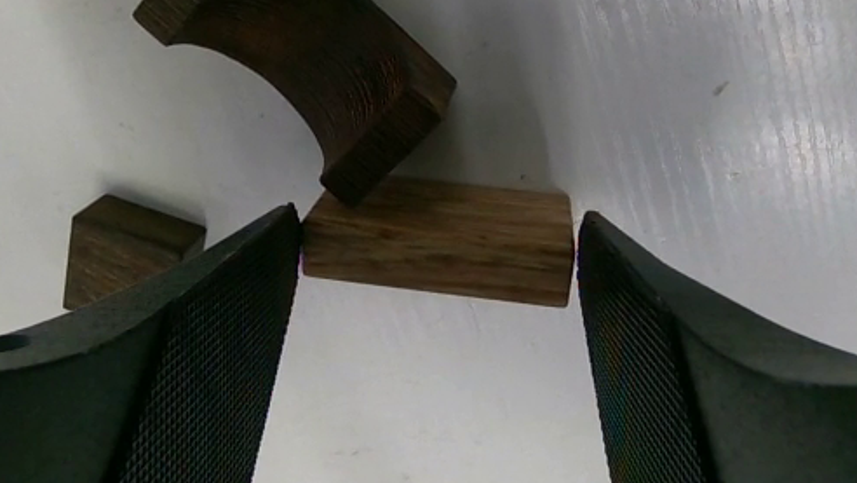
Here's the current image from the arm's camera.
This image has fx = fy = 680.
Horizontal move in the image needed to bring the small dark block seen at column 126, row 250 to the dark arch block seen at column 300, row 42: right.
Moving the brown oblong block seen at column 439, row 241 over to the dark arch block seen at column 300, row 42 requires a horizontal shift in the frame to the left.
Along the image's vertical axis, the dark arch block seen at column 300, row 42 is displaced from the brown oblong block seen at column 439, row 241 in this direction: up.
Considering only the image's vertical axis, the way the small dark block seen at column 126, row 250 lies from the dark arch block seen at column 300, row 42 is down.
